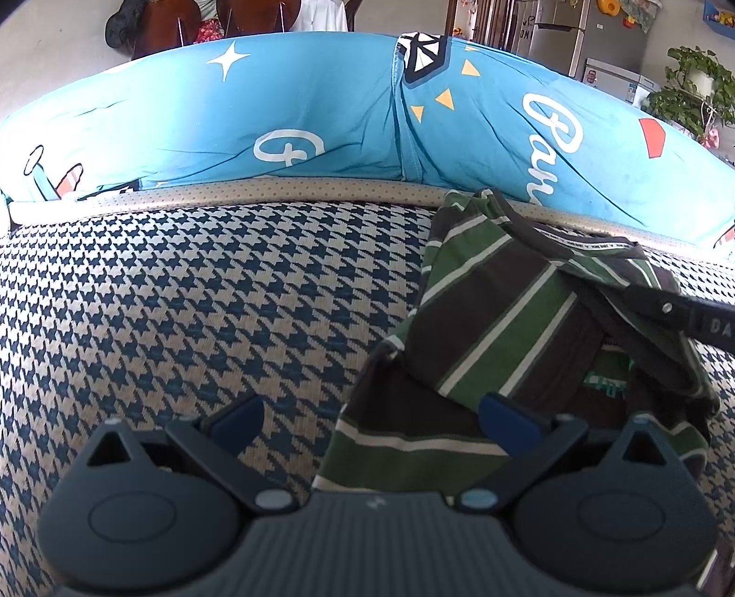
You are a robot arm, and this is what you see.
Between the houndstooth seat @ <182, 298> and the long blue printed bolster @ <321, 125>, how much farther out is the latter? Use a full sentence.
The depth offset of the long blue printed bolster @ <321, 125> relative to the houndstooth seat @ <182, 298> is 9.0 centimetres.
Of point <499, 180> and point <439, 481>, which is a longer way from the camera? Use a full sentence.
Between point <499, 180> and point <439, 481>, the more distant from the lens is point <499, 180>.
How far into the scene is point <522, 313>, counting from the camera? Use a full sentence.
In this image, the depth of point <522, 313> is roughly 23.8 centimetres.
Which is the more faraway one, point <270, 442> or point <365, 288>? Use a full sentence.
Of point <270, 442> and point <365, 288>, the one with the larger depth is point <365, 288>.
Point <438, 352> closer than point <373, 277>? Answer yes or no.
Yes
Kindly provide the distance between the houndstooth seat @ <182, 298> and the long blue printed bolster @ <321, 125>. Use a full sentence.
The estimated distance from the long blue printed bolster @ <321, 125> to the houndstooth seat @ <182, 298> is 22.1 centimetres.
